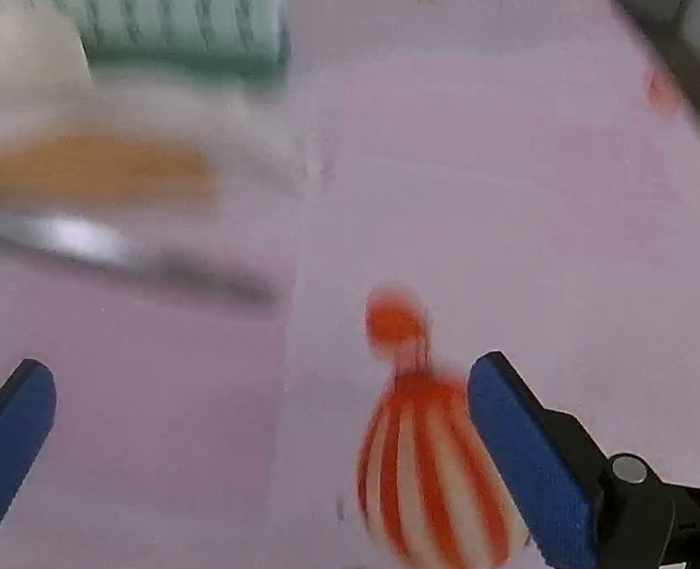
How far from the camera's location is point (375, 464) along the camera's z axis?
0.476 feet

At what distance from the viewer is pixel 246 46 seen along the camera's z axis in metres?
0.217

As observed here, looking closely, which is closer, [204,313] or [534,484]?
[534,484]

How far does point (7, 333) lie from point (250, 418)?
0.087 metres

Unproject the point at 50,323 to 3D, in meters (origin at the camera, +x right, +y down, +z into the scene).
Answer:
(-0.098, 0.015, 0.150)

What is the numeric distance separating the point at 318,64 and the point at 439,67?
69 mm

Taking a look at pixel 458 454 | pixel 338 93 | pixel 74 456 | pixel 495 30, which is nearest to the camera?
pixel 74 456

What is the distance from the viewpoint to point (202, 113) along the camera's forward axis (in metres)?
0.217

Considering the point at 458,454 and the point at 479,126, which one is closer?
the point at 458,454

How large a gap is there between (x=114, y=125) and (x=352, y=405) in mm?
156

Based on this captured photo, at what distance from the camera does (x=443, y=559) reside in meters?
0.132

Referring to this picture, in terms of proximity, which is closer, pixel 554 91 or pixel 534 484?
pixel 534 484

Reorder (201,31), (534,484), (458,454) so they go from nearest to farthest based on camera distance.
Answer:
(534,484) < (458,454) < (201,31)

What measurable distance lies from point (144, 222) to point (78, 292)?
37mm

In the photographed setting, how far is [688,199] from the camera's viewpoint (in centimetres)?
23.8

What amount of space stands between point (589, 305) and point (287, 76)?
173mm

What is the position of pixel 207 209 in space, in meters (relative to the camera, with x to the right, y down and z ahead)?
(-0.053, -0.028, 0.187)

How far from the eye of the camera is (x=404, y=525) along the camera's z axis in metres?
0.136

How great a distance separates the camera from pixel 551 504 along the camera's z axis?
0.078m

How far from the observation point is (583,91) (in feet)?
0.908

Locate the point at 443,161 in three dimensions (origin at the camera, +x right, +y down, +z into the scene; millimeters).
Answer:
(42, -53, 221)

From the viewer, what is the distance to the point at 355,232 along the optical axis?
0.192 metres

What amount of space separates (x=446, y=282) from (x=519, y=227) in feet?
0.154
